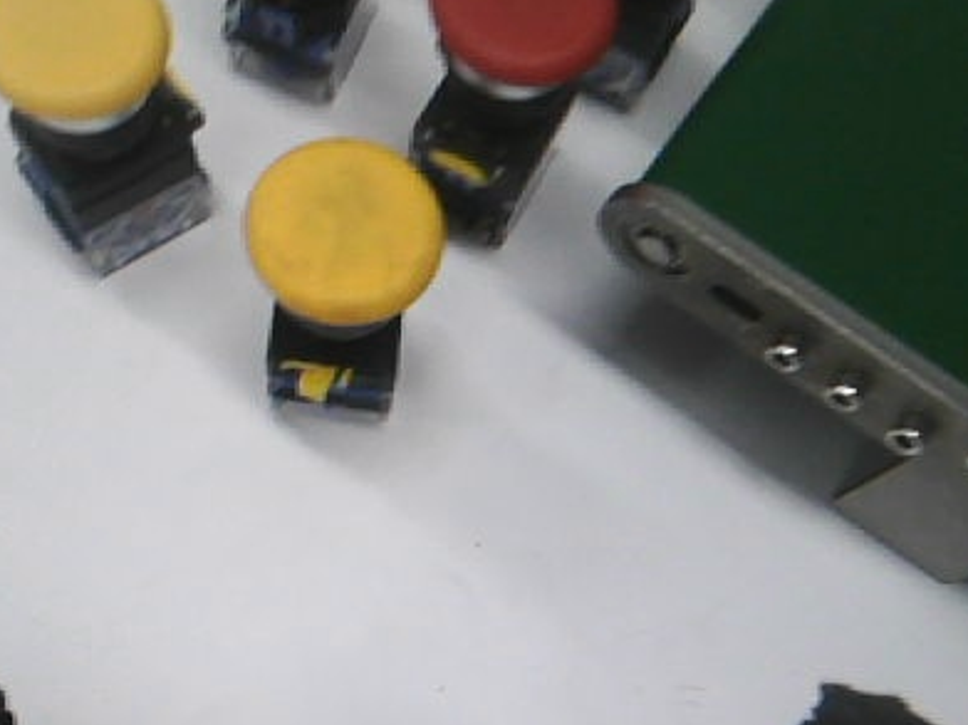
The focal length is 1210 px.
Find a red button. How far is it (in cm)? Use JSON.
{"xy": [526, 16], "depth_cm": 24.3}
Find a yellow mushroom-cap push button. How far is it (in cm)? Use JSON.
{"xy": [345, 231], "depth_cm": 22.9}
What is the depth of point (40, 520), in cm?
28.1
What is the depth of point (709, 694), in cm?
28.6
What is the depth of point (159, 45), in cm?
23.7
